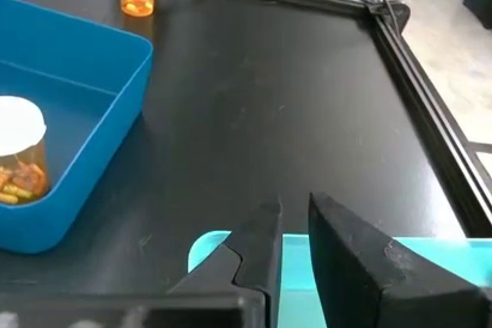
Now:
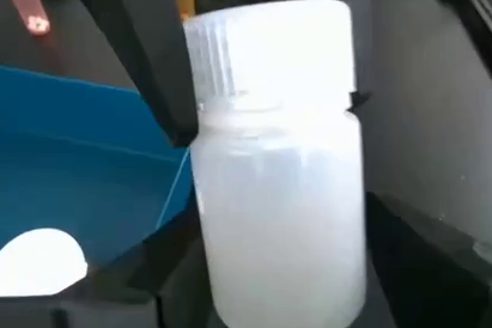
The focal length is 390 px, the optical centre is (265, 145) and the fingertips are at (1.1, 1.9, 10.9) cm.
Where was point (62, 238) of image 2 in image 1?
[24, 105]
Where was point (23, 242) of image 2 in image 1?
out of view
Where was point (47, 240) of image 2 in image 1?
[10, 104]
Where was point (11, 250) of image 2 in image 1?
out of view
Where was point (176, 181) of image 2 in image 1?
[130, 82]
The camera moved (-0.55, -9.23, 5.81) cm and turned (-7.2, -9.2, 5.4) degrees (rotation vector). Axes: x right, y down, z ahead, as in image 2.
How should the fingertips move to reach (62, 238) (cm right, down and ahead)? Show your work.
In image 1: (24, 105)
Lens distortion: small
With the camera's turn undone = (24, 105) rotated by (7.2, 9.2, -5.4) degrees = (96, 79)
Shift in y = 79 - 238 = -159 px
Pixels from centre = 79 - 145 = -66 px
Depth = (focal length · move down - pixels from centre · move ahead) / shift = (390 · (-9.23) - (-66) · 5.81) / (-159) = (-3599.7 - (-383.46)) / (-159) = -3216.24 / (-159) = 20.2 cm
Right of the camera = (x - centre x) · depth / focal length = (62 - 265) · 20.2 / 390 = -10.5 cm
Down from the camera = (y - centre y) · depth / focal length = (238 - 145) · 20.2 / 390 = 4.8 cm
From the fingertips = (right, down, depth) - fingertips = (-10.5, 4.8, 20.2) - (1.1, 1.9, 10.9) = (-11.6, 2.9, 9.3) cm
Between the fingers? no
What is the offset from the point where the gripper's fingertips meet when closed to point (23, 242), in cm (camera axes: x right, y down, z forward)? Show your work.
In image 1: out of view, so can't triangulate
Depth ≈ 20.1 cm
Right of the camera ≈ -12.6 cm
Down from the camera ≈ 5.1 cm
From the fingertips = (right, down, depth) - fingertips = (-12.6, 5.1, 20.1) - (1.1, 1.9, 10.9) = (-13.7, 3.2, 9.2) cm
Between the fingers? no
